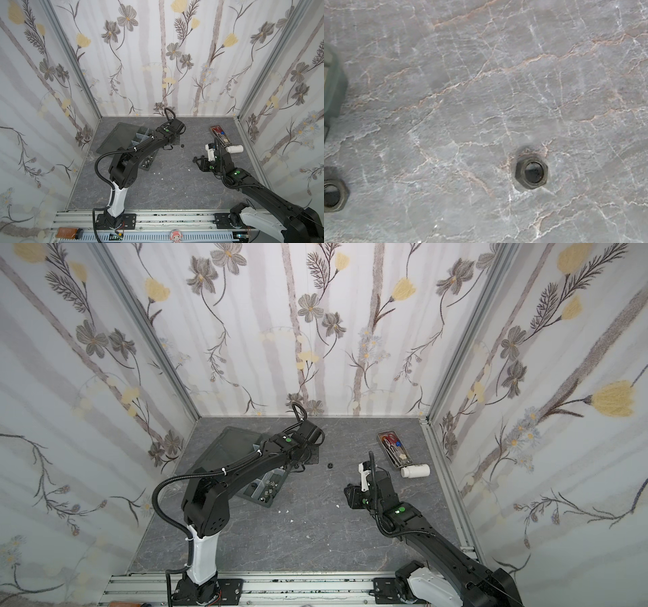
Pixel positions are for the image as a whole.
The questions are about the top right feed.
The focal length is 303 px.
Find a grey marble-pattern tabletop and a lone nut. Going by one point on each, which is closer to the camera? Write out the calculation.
Grey marble-pattern tabletop: at (562, 34), depth ≈ 24.8 cm
Lone nut: at (531, 173), depth ≈ 22.4 cm
Depths: 22.4 < 24.8
Answer: lone nut
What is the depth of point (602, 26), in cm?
25.3
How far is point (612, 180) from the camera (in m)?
0.24
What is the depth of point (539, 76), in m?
0.24
